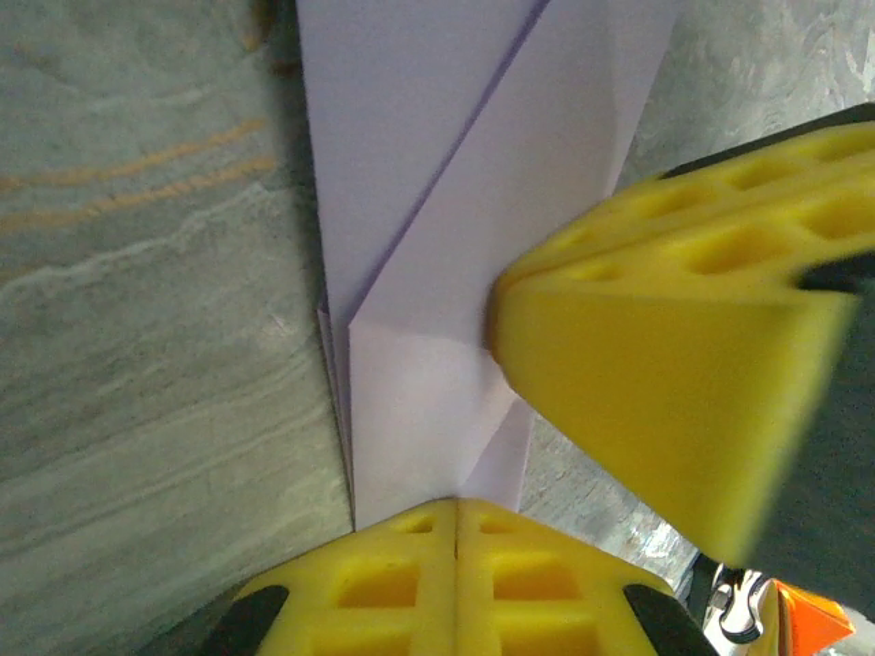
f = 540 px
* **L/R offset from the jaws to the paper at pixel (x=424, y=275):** 0.4 centimeters left.
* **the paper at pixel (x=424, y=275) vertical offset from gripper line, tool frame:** 4.8 centimeters up.
